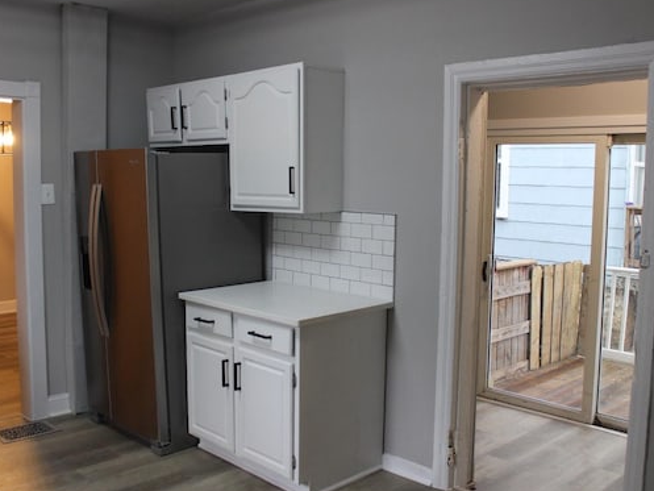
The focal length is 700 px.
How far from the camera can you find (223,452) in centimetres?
364

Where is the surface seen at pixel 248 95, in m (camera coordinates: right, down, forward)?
(-0.41, -0.77, 3.62)

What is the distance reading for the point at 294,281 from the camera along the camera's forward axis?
398 cm

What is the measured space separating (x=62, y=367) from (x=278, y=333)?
1.83 meters

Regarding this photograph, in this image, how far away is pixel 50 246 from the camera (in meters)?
4.20

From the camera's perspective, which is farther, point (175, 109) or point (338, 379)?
point (175, 109)

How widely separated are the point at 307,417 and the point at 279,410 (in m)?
0.14

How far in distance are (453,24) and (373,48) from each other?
47 cm

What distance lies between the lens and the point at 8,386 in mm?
4779

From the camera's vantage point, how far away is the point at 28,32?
4058 millimetres

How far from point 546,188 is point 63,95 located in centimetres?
307

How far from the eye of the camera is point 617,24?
8.54 ft

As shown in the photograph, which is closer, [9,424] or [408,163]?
[408,163]

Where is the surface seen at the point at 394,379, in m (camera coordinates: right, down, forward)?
(0.33, 0.66, 3.48)

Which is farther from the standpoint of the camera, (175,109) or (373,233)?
(175,109)

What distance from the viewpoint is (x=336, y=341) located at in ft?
10.6

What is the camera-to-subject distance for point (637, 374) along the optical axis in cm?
261

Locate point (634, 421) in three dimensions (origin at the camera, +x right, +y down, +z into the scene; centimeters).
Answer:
(115, 66, 263)

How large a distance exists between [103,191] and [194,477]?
5.24ft

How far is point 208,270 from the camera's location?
12.6ft

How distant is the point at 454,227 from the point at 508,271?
1703 millimetres
